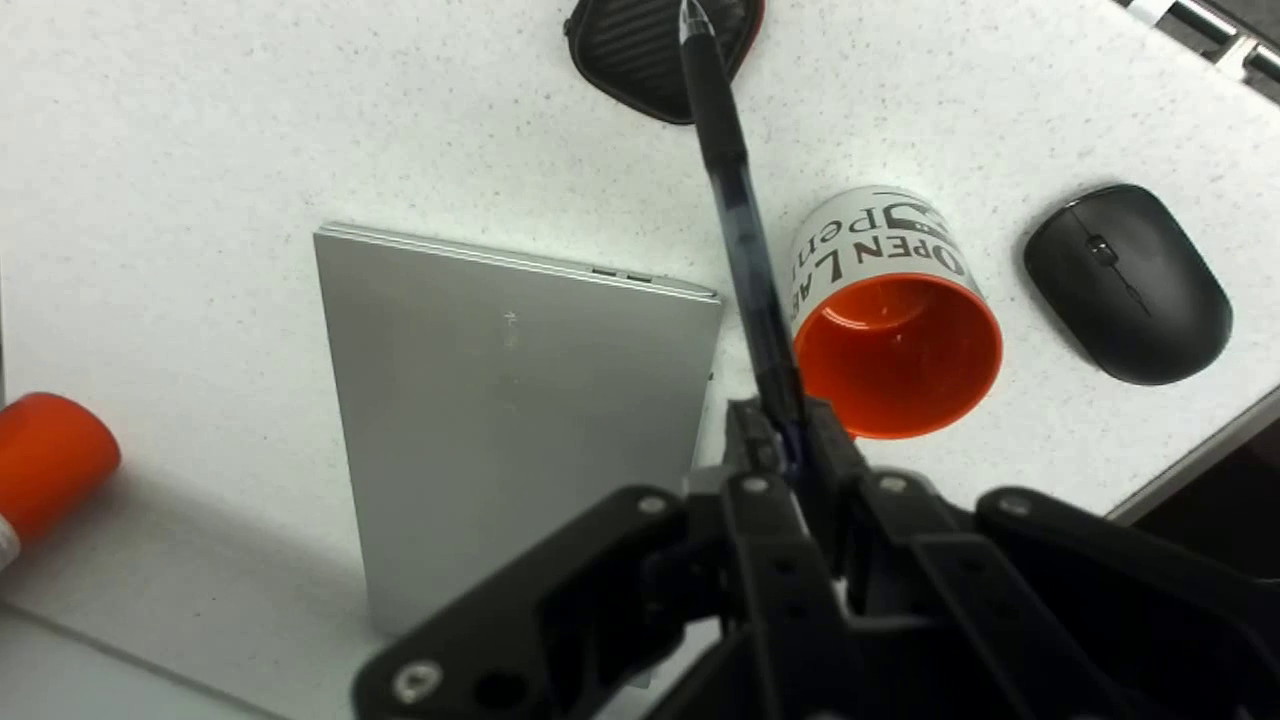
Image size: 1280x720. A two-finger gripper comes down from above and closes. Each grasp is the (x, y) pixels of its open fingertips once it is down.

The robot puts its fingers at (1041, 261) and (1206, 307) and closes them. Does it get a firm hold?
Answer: No

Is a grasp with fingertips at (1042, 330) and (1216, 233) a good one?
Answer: Yes

